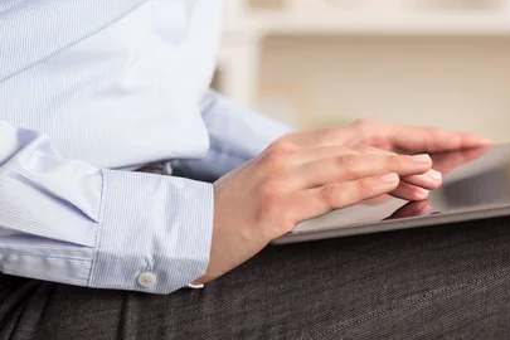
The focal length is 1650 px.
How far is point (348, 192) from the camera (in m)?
1.070
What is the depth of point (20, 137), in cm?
107.0
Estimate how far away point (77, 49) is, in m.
1.129
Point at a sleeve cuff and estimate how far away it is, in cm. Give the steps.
Position in the image: (151, 232)
Endpoints: (107, 287), (193, 181)
Span in the image = √((193 - 107)² + (287 - 181)²) = 136 px
True span ≈ 8.8 cm
Depth = focal length × true span / span in the image = 1650 × 8.8 / 136 = 106.8 cm
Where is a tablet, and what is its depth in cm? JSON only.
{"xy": [508, 181], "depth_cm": 111.4}
